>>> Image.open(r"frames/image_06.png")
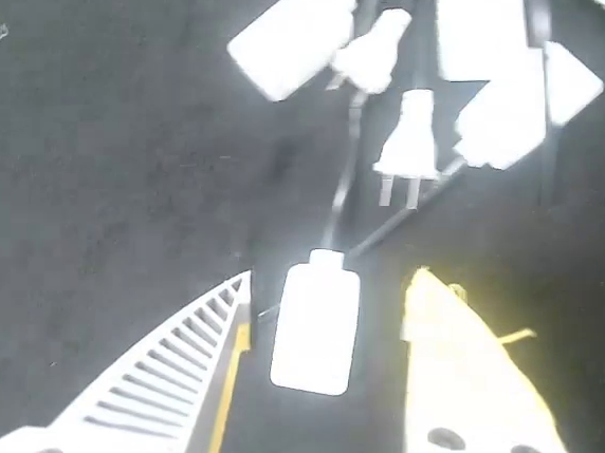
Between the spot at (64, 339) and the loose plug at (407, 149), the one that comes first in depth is the loose plug at (407, 149).
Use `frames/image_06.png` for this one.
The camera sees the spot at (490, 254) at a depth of 20cm.
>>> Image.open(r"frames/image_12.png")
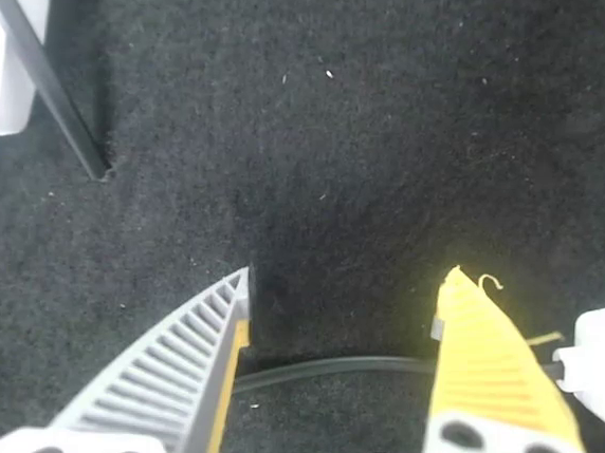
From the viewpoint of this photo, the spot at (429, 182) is 13cm away.
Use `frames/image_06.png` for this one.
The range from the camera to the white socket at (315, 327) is 18cm.
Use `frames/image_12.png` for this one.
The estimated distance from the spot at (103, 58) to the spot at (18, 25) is 2cm.
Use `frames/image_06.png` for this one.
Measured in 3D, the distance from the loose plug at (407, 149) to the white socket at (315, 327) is 8cm.
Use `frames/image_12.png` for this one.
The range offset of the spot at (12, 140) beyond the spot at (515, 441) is 4cm.
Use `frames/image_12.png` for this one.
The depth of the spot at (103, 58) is 12cm.
